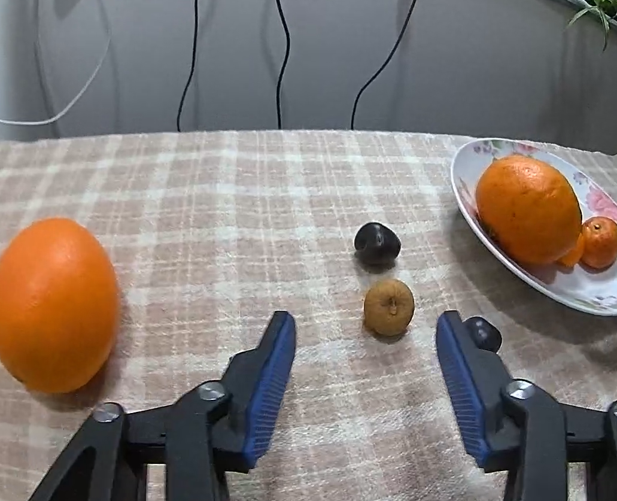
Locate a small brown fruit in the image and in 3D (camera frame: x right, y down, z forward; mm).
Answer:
(388,306), at (37, 27, 171)

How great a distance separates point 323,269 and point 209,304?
0.218 ft

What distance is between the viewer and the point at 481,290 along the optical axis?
0.21 meters

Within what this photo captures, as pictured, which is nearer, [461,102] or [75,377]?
[75,377]

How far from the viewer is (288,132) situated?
29.5 centimetres

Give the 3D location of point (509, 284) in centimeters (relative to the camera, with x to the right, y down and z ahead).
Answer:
(12.9, 2.4, 21.2)

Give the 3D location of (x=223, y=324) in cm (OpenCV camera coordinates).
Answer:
(-4.2, 3.6, 17.6)

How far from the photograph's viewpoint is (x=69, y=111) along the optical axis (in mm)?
401

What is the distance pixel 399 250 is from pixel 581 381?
0.14 m

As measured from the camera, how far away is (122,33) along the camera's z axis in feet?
1.14

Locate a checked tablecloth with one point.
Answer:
(230, 199)

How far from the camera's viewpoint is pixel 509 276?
216 mm

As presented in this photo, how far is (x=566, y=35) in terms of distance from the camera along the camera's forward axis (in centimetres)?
40.9

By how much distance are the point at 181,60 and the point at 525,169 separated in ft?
1.32

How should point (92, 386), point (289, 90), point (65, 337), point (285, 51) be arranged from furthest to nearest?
point (289, 90) > point (285, 51) > point (92, 386) > point (65, 337)

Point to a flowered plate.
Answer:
(595, 295)

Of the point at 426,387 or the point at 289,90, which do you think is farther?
the point at 289,90

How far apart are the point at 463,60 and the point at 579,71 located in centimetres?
26.2

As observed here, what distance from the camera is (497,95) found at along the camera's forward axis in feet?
1.63

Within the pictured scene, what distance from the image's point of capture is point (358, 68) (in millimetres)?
445
